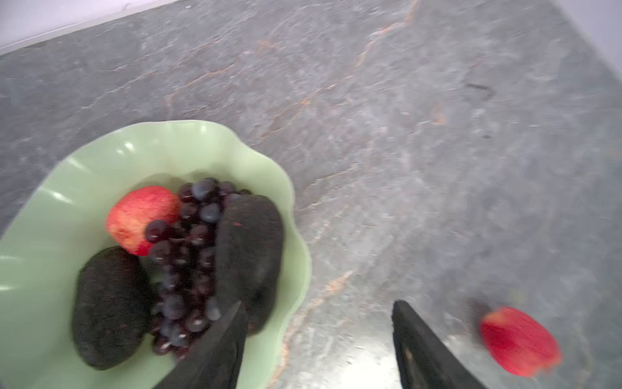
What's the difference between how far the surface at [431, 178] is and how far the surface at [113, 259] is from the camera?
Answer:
3.6 inches.
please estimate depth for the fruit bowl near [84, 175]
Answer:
7.3 inches.
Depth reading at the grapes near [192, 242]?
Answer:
6.7 inches.
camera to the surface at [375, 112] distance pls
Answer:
11.2 inches.
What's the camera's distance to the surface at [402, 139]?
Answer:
11.0 inches.
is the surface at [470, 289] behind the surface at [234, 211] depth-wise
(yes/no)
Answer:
Yes.
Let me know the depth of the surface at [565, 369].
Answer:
9.1 inches.
